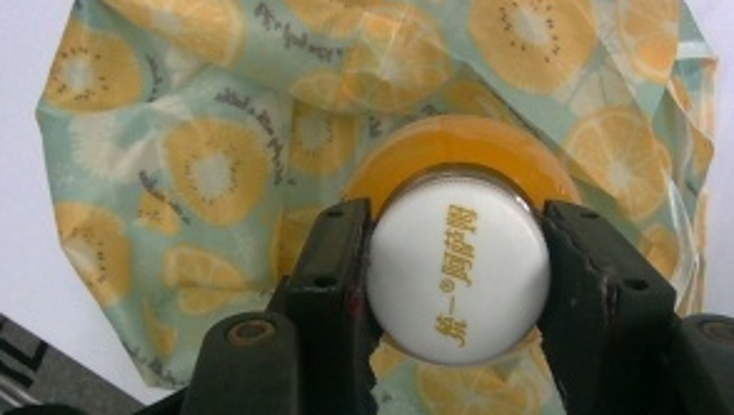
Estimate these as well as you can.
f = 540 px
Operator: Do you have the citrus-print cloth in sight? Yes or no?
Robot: Yes.
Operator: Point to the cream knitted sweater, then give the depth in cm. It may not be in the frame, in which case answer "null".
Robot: null
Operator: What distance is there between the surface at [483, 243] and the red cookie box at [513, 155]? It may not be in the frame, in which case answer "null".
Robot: null
